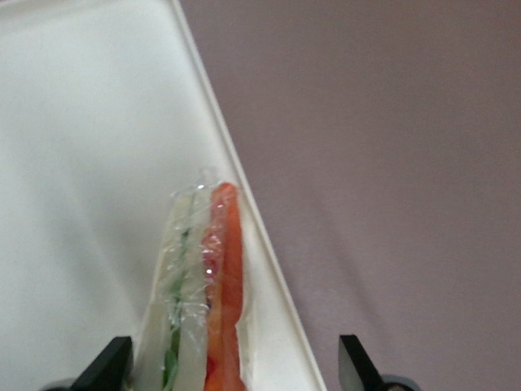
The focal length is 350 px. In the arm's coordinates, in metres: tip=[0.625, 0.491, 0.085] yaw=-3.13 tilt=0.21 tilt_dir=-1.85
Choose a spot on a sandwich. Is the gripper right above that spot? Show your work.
Sandwich: at (195, 314)
Going straight down, the gripper lands at: (239, 330)
Offset right in the image: about -0.021 m
Offset up in the image: about 0.009 m
Image right, in the arm's axes = (cos(yaw), sin(yaw)) = (cos(-3.13), sin(-3.13)) = (-1.000, -0.012)
Image up, in the arm's axes = (-sin(yaw), cos(yaw)) = (0.012, -1.000)
Move = offset right * image right + offset up * image up = -0.021 * (-1.000, -0.012) + 0.009 * (0.012, -1.000) = (0.021, -0.009) m
New position = tip + move = (0.625, 0.491) + (0.021, -0.009) = (0.646, 0.482) m
Length of the move = sqrt(0.021^2 + (-0.009)^2) = 0.023 m
Lined up (within 0.02 m)? 0.023 >= 0.02, so no
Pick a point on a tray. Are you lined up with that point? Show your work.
Tray: at (58, 182)
Going straight down, the gripper lands at: (239, 330)
Offset right in the image: about -0.126 m
Offset up in the image: about 0.087 m
Image right, in the arm's axes = (cos(yaw), sin(yaw)) = (cos(-3.13), sin(-3.13)) = (-1.000, -0.012)
Image up, in the arm's axes = (-sin(yaw), cos(yaw)) = (0.012, -1.000)
Move = offset right * image right + offset up * image up = -0.126 * (-1.000, -0.012) + 0.087 * (0.012, -1.000) = (0.127, -0.085) m
New position = tip + move = (0.625, 0.491) + (0.127, -0.085) = (0.752, 0.406) m
Length of the move = sqrt(0.127^2 + (-0.085)^2) = 0.153 m
Lined up (within 0.02 m)? 0.153 >= 0.02, so no
